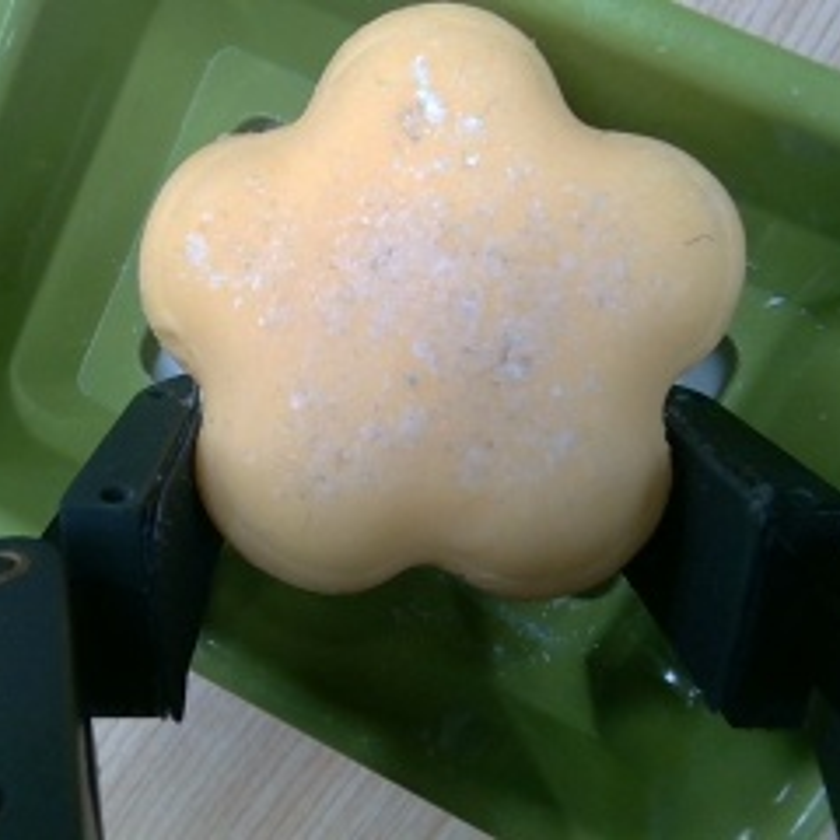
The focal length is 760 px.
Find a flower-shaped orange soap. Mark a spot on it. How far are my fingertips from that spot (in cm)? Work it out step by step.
Where the fingertips would meet: at (404, 470), depth ≈ 11.4 cm
Flower-shaped orange soap: at (439, 264), depth ≈ 6.8 cm
Forward = object depth - fingertip depth = 6.8 - 11.4 = -4.6 cm
Right of the fingertips ≈ -0.1 cm
Down from the fingertips ≈ -2.2 cm
Straight-line distance = sqrt(forward^2 + right^2 + down^2) = sqrt((-4.6)^2 + (-0.1)^2 + (-2.2)^2) = 5.1 cm
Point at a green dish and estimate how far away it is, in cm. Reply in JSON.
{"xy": [516, 708], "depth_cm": 10.9}
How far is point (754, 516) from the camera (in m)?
0.068
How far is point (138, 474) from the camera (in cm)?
7.3
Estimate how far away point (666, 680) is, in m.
0.104
